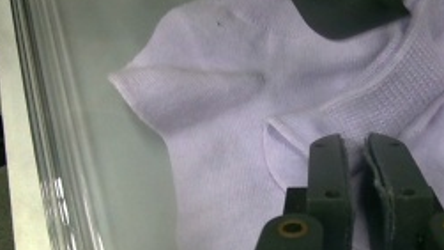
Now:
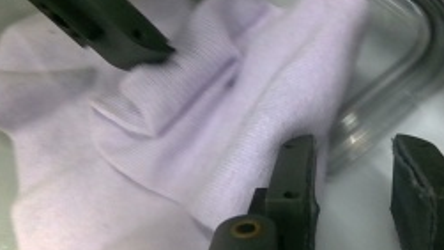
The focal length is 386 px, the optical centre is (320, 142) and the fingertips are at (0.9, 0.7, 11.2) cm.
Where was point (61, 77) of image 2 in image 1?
[230, 81]
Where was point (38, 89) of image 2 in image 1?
[206, 93]
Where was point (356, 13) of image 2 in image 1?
out of view
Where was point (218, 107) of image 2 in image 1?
[417, 149]
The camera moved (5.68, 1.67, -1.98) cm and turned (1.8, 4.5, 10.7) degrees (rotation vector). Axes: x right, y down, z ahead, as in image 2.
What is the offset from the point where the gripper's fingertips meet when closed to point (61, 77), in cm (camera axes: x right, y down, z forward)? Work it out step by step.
Same point in image 1: (230, 81)
Lens distortion: small
Without the rotation = (230, 81) rotated by (-1.8, -4.5, -10.7) degrees = (189, 113)
Shift in x = 189 - 61 = 128 px
Pixels from centre = 189 - 320 = -131 px
Depth = (focal length * move right - pixels from centre * move ahead) / shift = (386 * 5.68 - (-131) * (-1.98)) / 128 = (2192.48 - 259.38) / 128 = 1933.1 / 128 = 15.1 cm
Right of the camera: about -10.3 cm
Down from the camera: about -2.6 cm
From the fingertips = (right, down, depth) - fingertips = (-10.3, -2.6, 15.1) - (0.9, 0.7, 11.2) = (-11.2, -3.3, 3.9) cm
Would the fingertips close on that exact spot? no
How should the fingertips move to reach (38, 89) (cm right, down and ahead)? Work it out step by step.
Same point in image 1: (206, 93)
Lens distortion: small
Without the rotation = (206, 93) rotated by (-1.8, -4.5, -10.7) degrees = (166, 129)
Shift in x = 166 - 38 = 128 px
Pixels from centre = 166 - 320 = -154 px
Depth = (focal length * move right - pixels from centre * move ahead) / shift = (386 * 5.68 - (-154) * (-1.98)) / 128 = (2192.48 - 304.92) / 128 = 1887.56 / 128 = 14.7 cm
Right of the camera: about -10.9 cm
Down from the camera: about -2.0 cm
From the fingertips = (right, down, depth) - fingertips = (-10.9, -2.0, 14.7) - (0.9, 0.7, 11.2) = (-11.8, -2.7, 3.5) cm
Would the fingertips close on that exact spot? no
